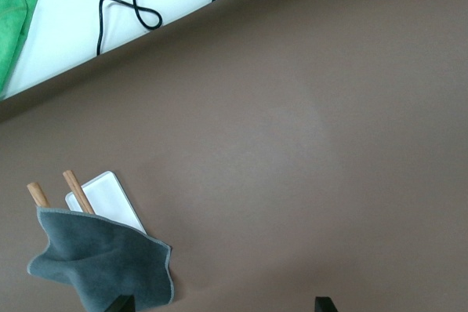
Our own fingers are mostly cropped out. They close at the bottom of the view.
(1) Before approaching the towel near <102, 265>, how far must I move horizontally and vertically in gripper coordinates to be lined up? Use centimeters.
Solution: 19.9 cm to the left, then 7.7 cm down
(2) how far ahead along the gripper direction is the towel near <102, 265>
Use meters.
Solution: 0.269 m
